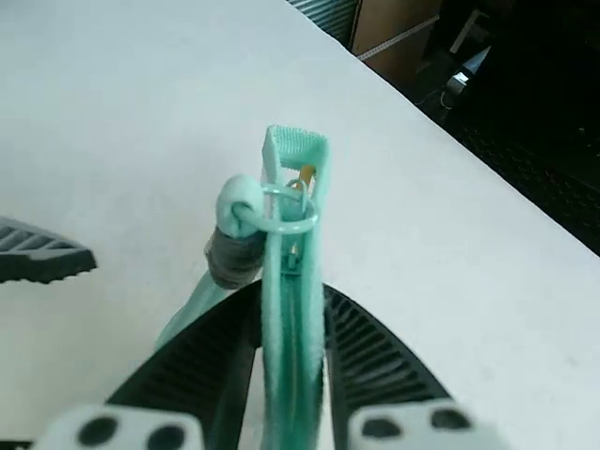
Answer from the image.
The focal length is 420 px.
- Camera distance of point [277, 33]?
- 46.2 cm
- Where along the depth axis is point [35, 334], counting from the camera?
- 28.2 cm
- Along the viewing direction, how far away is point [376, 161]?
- 41.3 cm
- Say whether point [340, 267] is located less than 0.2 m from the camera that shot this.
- No
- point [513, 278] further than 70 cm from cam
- No
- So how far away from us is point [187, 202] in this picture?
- 34.5 cm
